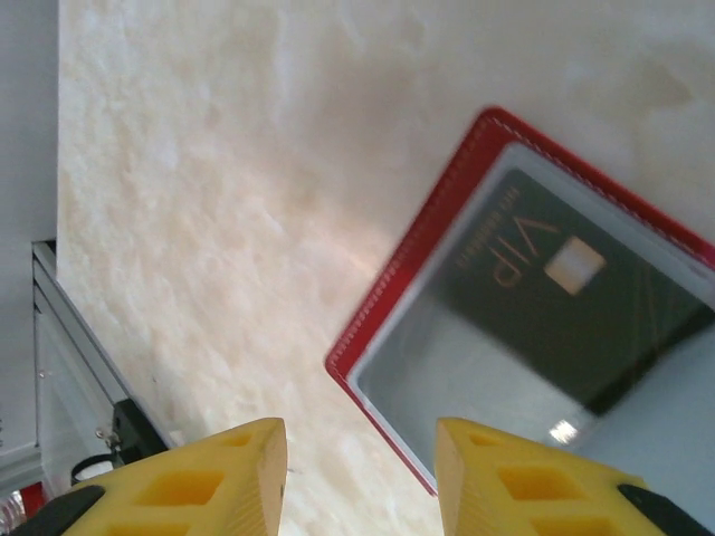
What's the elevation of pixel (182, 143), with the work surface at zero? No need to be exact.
0.00 m.

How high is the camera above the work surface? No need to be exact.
0.12 m.

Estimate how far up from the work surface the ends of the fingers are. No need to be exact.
0.05 m.

